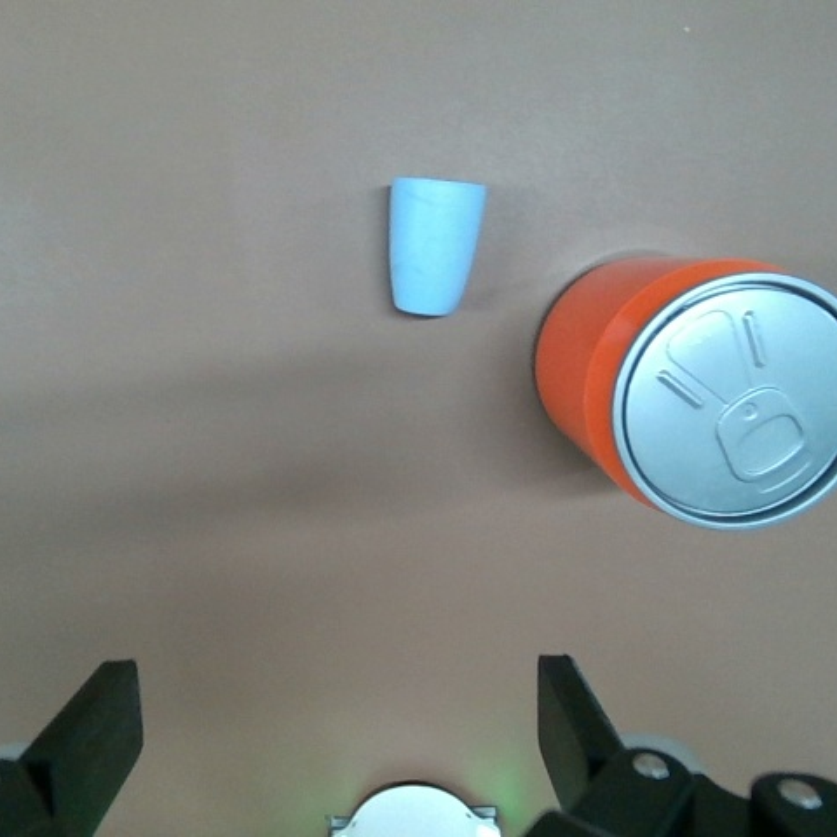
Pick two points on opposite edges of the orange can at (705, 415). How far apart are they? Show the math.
Real size ≈ 17.4 cm
Endpoints: (703, 525), (710, 258)
Apparent size = √((710 − 703)² + (525 − 258)²) = 267 px
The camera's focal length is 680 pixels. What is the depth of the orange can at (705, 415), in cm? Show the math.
Distance from the camera = focal length × real size / apparent size = 680 × 17.4 / 267 = 44.3 cm
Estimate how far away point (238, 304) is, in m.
0.613
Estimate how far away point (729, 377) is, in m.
0.420
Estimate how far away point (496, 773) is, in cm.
73.2
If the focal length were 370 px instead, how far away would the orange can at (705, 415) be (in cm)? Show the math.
Distance from the camera = focal length × real size / apparent size = 370 × 17.4 / 267 = 24.1 cm
